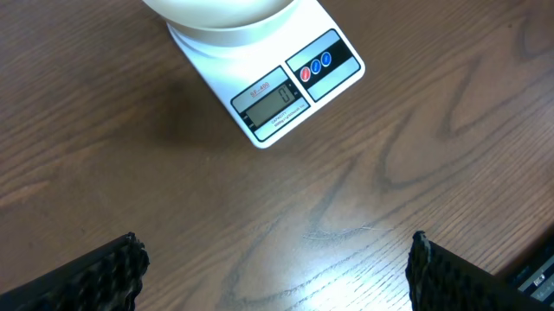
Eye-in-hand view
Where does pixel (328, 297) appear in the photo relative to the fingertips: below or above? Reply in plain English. Pixel (328, 297) appears below the fingertips in the photo.
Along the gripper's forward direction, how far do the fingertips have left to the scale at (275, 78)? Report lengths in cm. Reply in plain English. The fingertips would come level with the scale at (275, 78) after a forward move of 23.3 cm.
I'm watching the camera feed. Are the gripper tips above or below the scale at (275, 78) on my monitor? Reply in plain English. In the picture, the gripper tips are below the scale at (275, 78).
